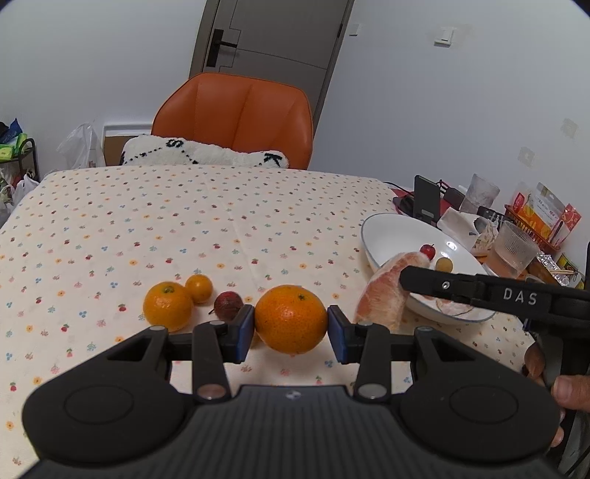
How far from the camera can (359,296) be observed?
0.279 meters

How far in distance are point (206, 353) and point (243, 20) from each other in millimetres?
1703

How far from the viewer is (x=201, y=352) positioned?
0.257ft

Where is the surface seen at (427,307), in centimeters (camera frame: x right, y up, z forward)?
(12.6, -5.7, 23.1)

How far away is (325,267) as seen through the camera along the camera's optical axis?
0.305 m

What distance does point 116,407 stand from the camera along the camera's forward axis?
45mm

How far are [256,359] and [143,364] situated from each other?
13.8 centimetres

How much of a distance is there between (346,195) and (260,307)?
1.247ft

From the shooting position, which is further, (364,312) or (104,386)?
(364,312)

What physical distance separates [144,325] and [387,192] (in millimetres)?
538

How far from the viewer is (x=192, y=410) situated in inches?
2.07

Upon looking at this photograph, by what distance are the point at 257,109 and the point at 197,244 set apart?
1.953 ft

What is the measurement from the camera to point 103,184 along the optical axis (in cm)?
33.3

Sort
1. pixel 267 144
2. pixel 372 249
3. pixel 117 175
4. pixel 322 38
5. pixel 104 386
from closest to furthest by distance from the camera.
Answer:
pixel 104 386 → pixel 372 249 → pixel 117 175 → pixel 267 144 → pixel 322 38

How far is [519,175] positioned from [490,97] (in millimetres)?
307

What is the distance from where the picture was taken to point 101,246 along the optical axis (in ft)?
0.777

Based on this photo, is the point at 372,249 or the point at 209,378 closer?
the point at 209,378

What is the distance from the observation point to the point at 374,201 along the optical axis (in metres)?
0.513

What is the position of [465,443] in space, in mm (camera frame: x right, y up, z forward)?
(34, -39, 36)

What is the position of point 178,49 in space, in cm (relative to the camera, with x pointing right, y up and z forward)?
(-63.1, 108.9, 112.7)

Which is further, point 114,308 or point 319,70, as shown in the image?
point 319,70

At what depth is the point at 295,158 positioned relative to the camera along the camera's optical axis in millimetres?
699

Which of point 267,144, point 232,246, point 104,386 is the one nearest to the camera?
point 104,386
